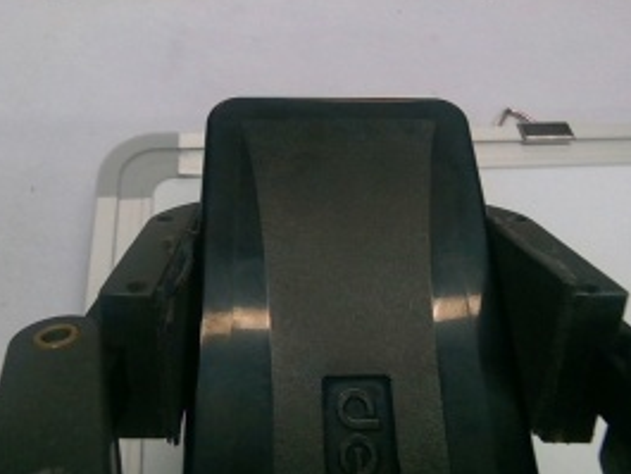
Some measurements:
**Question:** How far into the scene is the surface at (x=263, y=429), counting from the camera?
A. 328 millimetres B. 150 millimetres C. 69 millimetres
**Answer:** C

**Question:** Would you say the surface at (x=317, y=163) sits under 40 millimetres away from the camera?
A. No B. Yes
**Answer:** A

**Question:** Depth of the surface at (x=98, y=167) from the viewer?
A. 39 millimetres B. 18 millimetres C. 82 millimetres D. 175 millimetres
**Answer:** D

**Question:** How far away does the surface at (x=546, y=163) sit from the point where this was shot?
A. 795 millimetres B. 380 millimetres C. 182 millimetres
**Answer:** C

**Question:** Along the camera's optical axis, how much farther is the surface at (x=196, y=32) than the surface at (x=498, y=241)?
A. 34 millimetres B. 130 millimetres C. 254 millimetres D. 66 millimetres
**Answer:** B

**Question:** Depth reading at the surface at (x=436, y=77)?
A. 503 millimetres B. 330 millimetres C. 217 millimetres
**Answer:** C

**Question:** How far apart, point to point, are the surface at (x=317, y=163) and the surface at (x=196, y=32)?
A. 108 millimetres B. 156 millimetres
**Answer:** B

